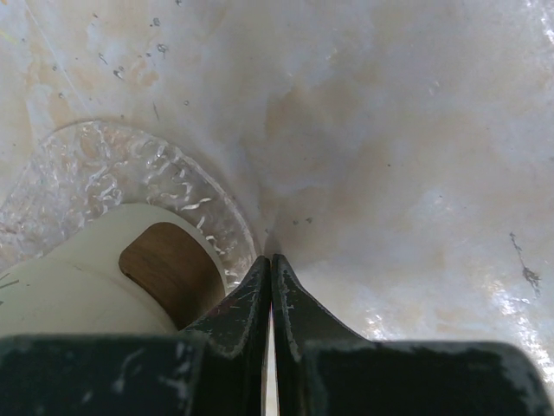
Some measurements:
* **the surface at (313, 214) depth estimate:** 134 mm
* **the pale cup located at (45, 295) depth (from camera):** 105 mm
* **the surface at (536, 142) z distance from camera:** 101 mm
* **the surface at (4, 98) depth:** 151 mm
